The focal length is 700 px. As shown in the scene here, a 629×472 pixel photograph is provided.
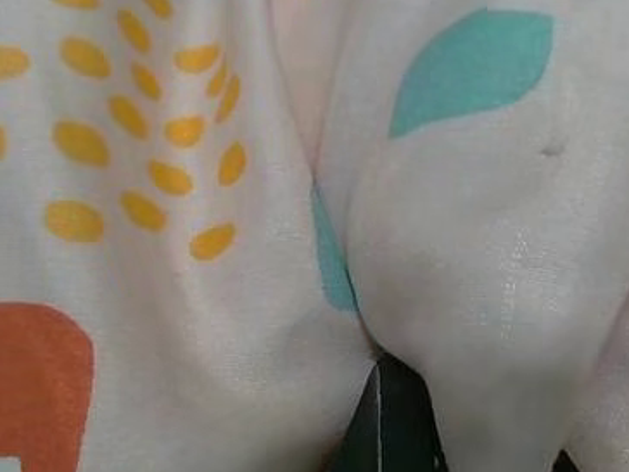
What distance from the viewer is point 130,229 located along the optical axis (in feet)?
0.298

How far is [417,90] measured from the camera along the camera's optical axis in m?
0.080

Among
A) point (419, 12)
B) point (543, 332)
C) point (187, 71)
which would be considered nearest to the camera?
point (543, 332)

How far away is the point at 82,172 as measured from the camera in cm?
8.9

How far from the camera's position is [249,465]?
79mm

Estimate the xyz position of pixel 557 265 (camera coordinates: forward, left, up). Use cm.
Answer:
(6.2, -2.2, -0.3)

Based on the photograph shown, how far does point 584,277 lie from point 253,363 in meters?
0.041

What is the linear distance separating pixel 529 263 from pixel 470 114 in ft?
0.060

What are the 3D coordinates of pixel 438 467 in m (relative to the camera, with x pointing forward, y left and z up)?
(0.071, -0.013, -0.024)

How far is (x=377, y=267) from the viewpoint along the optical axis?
0.261ft

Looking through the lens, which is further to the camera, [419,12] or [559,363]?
[419,12]

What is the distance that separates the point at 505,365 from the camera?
0.207ft

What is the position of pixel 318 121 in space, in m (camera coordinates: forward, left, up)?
(0.103, -0.001, 0.016)

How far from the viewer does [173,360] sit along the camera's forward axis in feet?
0.275

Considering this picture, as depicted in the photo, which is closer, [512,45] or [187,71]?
[512,45]

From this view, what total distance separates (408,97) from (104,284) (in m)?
0.041

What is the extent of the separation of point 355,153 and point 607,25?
0.033 metres

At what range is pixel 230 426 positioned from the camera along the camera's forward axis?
80 millimetres

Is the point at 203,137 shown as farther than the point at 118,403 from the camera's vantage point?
Yes

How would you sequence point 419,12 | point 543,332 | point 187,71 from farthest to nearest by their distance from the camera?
1. point 187,71
2. point 419,12
3. point 543,332

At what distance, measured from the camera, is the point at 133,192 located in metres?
0.094

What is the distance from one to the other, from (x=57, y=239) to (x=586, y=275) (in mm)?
58
